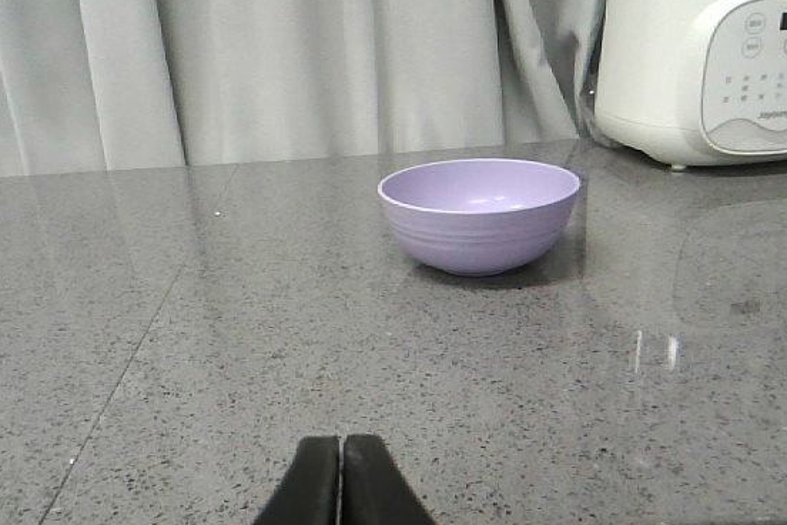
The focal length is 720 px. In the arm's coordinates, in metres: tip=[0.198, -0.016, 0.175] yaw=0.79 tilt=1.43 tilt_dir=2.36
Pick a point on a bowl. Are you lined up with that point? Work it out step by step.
Bowl: at (479, 214)
Where the gripper would land if it went straight down: below the picture
Gap right in the picture ~ 0.087 m
Gap up in the picture ~ 0.314 m
Picture right, in the arm's axes = (cos(yaw), sin(yaw)) = (cos(0.79), sin(0.79)) = (0.704, 0.710)
Picture up, in the arm's axes = (-sin(yaw), cos(yaw)) = (-0.710, 0.704)
Move = gap right * picture right + gap up * picture up = 0.087 * (0.704, 0.710) + 0.314 * (-0.710, 0.704) = (-0.162, 0.283) m
Goal = tip + move = (0.198, -0.016) + (-0.162, 0.283) = (0.036, 0.267) m
Distance to move = sqrt((-0.162)**2 + 0.283**2) = 0.326 m
Lined up (within 0.02 m)? 0.326 >= 0.02, so no
